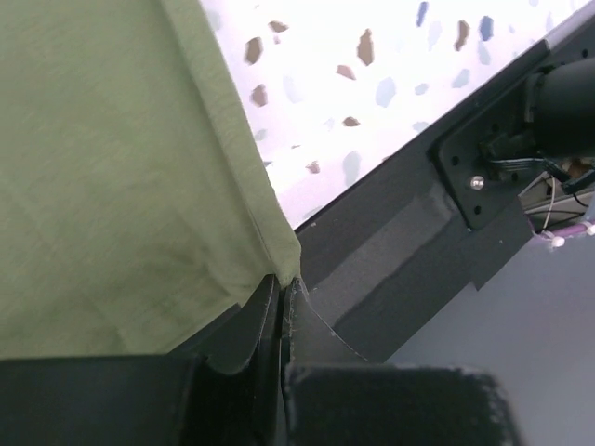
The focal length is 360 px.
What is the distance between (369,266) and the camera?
23.0 centimetres

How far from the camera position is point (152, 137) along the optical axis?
17.1 centimetres

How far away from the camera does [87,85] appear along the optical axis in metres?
0.16

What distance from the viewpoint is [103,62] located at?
16.1 cm

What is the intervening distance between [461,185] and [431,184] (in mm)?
19

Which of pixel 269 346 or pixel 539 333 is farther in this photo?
pixel 539 333

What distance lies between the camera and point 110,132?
0.17m

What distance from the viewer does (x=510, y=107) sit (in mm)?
244

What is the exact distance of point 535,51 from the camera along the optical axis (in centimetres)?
26.1

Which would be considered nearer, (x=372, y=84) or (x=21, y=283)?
(x=21, y=283)

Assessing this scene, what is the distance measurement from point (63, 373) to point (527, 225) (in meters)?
0.31

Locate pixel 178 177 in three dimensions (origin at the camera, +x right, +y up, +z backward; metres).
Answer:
(-0.061, 0.023, -0.176)

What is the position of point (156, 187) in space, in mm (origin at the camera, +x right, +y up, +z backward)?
(-71, 19, -174)

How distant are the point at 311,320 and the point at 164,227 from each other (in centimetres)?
10.9

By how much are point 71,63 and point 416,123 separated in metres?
0.19

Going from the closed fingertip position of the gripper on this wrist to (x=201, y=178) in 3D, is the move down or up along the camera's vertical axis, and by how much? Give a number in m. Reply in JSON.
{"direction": "up", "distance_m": 0.047}

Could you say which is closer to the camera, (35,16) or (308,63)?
(35,16)

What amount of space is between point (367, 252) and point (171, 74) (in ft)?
0.48

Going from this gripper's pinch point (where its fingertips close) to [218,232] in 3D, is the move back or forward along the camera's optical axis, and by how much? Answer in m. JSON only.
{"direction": "forward", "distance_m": 0.030}

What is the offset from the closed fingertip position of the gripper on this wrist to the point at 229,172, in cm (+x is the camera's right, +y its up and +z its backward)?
(-2.7, 5.0, -2.4)

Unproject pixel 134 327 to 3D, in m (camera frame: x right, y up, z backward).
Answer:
(-0.085, -0.051, -0.181)

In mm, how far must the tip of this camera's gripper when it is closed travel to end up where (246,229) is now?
40

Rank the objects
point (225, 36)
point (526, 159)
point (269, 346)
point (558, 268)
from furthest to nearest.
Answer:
point (558, 268)
point (526, 159)
point (225, 36)
point (269, 346)

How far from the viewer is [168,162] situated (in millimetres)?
174

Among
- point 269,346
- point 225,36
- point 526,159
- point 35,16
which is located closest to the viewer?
point 269,346

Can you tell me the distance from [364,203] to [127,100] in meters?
0.14

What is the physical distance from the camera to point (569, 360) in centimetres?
32.3
